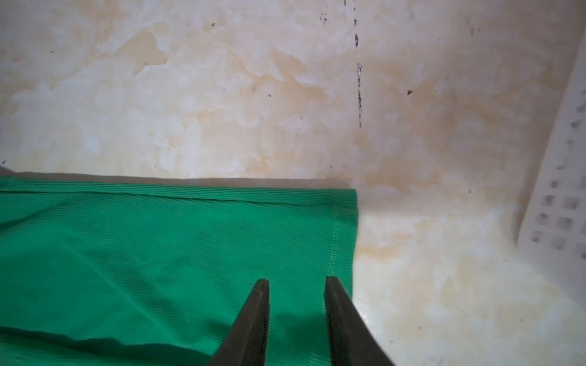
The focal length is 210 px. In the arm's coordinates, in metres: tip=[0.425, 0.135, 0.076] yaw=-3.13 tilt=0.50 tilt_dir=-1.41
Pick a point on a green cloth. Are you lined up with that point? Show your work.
Green cloth: pixel (133, 267)
Where the gripper would land: (300, 252)
Offset right in the picture: about -0.133 m
Offset up in the picture: about -0.013 m
Picture right, in the arm's axes = (cos(yaw), sin(yaw)) = (cos(-3.13), sin(-3.13)) = (-1.000, -0.012)
Picture up, in the arm's axes = (-sin(yaw), cos(yaw)) = (0.012, -1.000)
Move = offset right * picture right + offset up * picture up = -0.133 * (-1.000, -0.012) + (-0.013) * (0.012, -1.000) = (0.133, 0.015) m
New position = tip + move = (0.425, 0.135) + (0.133, 0.015) = (0.558, 0.150) m
Length of the move = sqrt(0.133^2 + 0.015^2) = 0.134 m
Lined up (within 0.02 m)? 0.134 >= 0.02, so no
